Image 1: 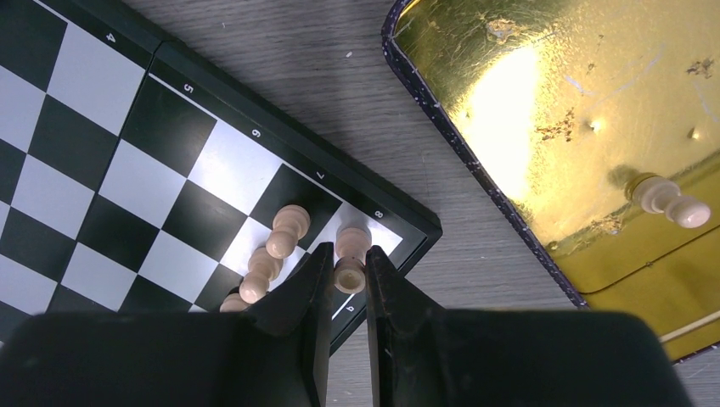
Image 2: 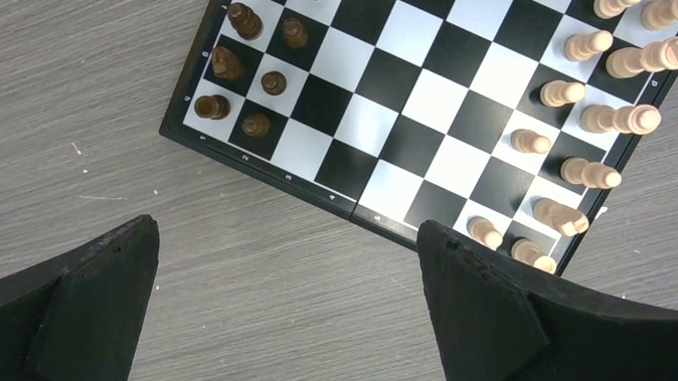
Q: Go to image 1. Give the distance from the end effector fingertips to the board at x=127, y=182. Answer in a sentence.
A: The board at x=127, y=182 is located 10.5 centimetres from the end effector's fingertips.
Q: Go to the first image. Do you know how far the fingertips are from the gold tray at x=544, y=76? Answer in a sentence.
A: The distance from the fingertips to the gold tray at x=544, y=76 is 10.8 centimetres.
